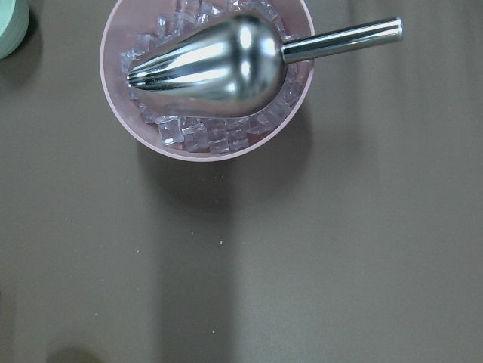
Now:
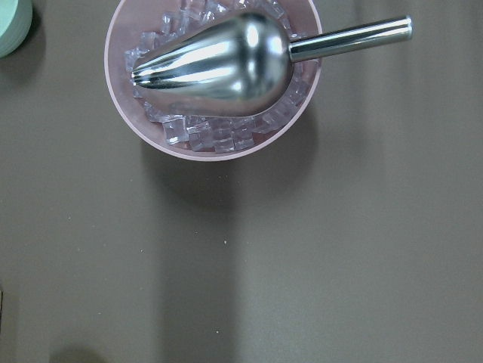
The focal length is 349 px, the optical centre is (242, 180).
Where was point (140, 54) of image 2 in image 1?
[135, 56]
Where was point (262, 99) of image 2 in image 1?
[256, 100]
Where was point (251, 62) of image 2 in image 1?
[245, 63]
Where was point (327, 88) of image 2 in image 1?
[321, 89]
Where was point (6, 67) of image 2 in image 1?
[3, 69]
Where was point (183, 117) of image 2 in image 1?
[178, 118]
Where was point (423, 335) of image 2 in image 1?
[418, 333]
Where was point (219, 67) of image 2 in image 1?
[214, 69]
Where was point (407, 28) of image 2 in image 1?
[398, 29]
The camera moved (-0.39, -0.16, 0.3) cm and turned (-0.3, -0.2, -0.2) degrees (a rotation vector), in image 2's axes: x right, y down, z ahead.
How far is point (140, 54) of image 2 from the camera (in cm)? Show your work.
Match in image 1: (135, 56)
Lens distortion: small
Without the rotation = (135, 56) rotated by (0.3, 0.2, 0.2) degrees = (137, 54)
Parallax in x = 137 - 140 = -3 px, too small to triangulate
Estimated depth: about 34.3 cm
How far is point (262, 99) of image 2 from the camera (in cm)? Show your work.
Match in image 1: (256, 100)
Lens distortion: small
Without the rotation = (256, 100) rotated by (0.3, 0.2, 0.2) degrees = (258, 98)
Parallax in x = 258 - 262 = -4 px, too small to triangulate
Estimated depth: about 30.6 cm
